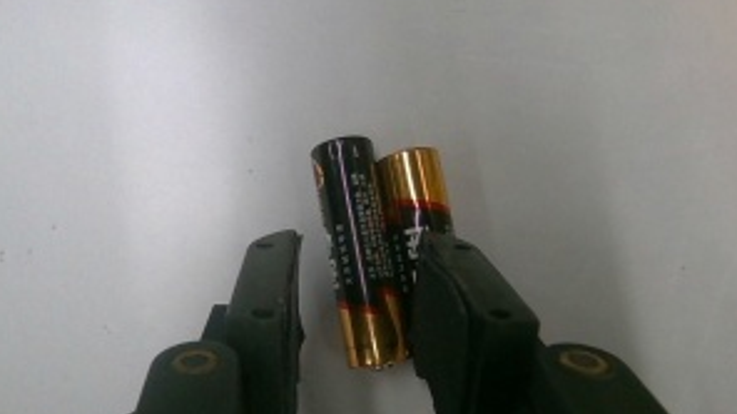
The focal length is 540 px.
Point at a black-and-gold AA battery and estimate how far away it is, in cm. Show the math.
Pixel: (344, 158)
Endpoints: (339, 137), (380, 368)
Size in the image = sqrt((380 - 339)^2 + (368 - 137)^2) = 235 px
Real size: about 4.7 cm
Distance = focal length * real size / size in the image = 540 * 4.7 / 235 = 10.8 cm
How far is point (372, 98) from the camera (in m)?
0.13
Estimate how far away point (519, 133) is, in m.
0.13
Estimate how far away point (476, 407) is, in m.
0.07
